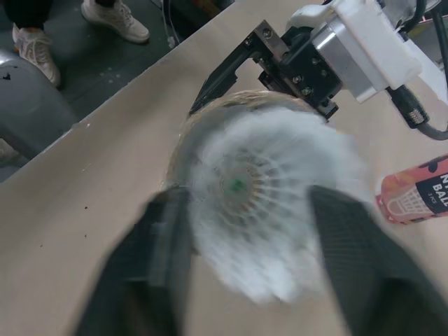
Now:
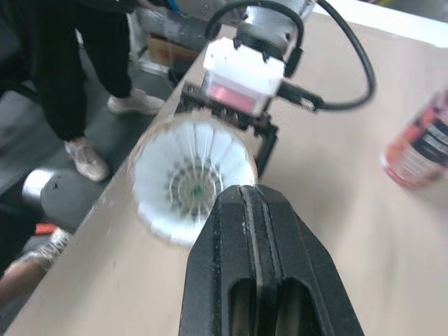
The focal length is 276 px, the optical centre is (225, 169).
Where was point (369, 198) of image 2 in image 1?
hidden
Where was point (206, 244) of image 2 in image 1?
on the gripper
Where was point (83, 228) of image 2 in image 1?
[52, 151]
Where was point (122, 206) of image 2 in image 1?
[109, 141]
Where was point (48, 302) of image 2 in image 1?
out of view
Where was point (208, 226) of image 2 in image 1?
on the gripper
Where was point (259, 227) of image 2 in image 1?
on the gripper
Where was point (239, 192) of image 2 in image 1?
on the gripper
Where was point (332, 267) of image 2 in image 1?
on the gripper
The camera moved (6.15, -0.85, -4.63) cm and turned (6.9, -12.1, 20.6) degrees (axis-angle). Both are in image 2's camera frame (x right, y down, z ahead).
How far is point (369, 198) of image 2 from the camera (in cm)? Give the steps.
In image 1: hidden, so can't triangulate
Depth by eye ≈ 30.7 cm
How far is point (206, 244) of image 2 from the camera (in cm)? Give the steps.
In image 1: it moves with the camera, so can't triangulate
Depth by eye ≈ 6.5 cm
